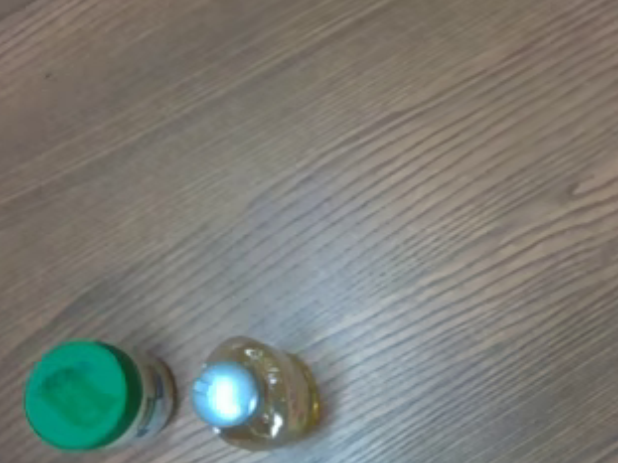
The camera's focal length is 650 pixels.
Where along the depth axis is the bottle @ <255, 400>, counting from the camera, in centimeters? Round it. 37 centimeters
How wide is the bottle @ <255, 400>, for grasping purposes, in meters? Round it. 0.06 meters
